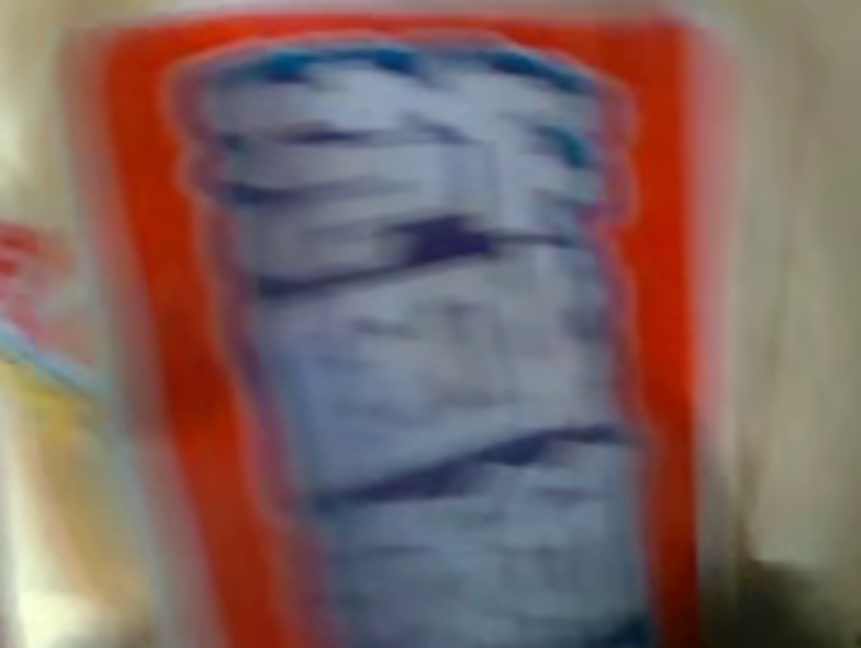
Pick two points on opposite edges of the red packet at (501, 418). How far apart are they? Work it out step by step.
True span ≈ 4.1 cm
Endpoints: (111, 424), (717, 415)
Span in pixels = √((717 − 111)² + (424 − 415)²) = 606 px
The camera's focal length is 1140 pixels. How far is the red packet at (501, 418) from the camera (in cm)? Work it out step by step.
Depth = focal length × true span / span in pixels = 1140 × 4.1 / 606 = 7.7 cm
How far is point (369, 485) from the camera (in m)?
0.072
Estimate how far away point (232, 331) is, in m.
0.072
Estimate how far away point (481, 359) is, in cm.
7.3
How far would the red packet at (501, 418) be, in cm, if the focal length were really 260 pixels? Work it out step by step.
Depth = focal length × true span / span in pixels = 260 × 4.1 / 606 = 1.8 cm
